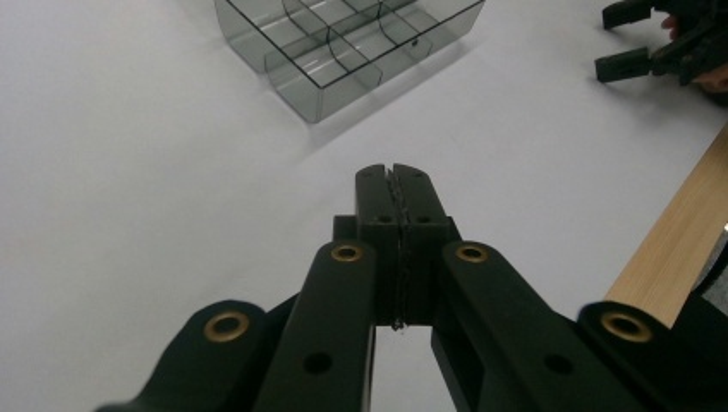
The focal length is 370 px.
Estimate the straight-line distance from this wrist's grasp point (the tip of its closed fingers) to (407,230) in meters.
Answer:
0.026

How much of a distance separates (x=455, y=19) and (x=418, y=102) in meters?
0.071

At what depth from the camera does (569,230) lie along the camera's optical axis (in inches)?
10.70

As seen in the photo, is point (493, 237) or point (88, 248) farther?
point (493, 237)

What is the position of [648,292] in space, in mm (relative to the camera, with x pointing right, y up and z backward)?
(199, -61, -259)

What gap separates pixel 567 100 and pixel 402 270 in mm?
325

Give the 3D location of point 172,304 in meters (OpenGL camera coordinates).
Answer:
(-0.105, -0.054, -0.204)

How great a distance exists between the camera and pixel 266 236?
231mm

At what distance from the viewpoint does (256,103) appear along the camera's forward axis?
27.7 centimetres

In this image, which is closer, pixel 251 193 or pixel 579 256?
pixel 251 193

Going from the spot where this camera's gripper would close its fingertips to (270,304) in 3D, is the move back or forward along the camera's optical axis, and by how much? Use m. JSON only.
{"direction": "forward", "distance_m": 0.100}

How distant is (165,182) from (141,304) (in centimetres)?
7.7

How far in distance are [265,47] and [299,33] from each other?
0.242 feet

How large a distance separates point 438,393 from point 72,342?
0.632 feet

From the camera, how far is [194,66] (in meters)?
0.284

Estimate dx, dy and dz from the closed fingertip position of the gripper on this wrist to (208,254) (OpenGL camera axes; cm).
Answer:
(-10.2, -2.7, -10.8)

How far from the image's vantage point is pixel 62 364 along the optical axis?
0.182m

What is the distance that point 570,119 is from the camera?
32.7cm

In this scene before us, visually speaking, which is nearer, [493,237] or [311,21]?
[493,237]

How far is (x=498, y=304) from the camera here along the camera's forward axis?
6.3 cm

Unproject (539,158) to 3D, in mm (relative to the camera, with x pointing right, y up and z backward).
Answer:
(142, 38, -299)

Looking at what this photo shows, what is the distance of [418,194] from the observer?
0.099 meters

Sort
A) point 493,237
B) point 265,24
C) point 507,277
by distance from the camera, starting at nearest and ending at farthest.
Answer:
point 507,277 → point 493,237 → point 265,24

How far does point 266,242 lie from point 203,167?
0.225 ft

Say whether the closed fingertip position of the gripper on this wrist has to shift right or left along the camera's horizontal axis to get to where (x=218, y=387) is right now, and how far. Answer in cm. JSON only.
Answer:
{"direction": "left", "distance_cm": 2.9}

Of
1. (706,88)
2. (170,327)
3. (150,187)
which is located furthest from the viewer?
(706,88)

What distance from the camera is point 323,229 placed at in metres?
0.239
